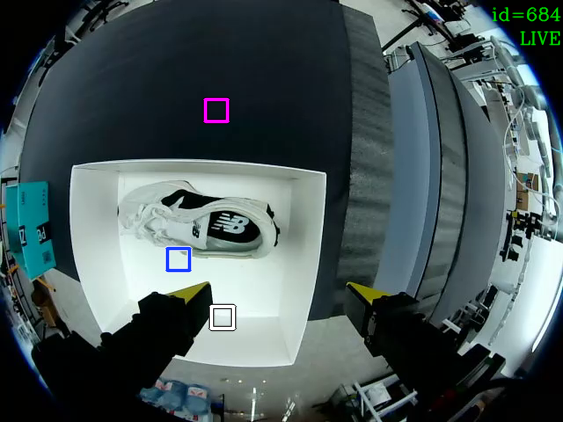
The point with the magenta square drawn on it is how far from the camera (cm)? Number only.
29.5
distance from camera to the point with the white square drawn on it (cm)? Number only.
34.7
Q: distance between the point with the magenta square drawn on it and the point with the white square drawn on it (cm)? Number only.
42.3
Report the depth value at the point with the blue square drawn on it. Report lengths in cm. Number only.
31.9
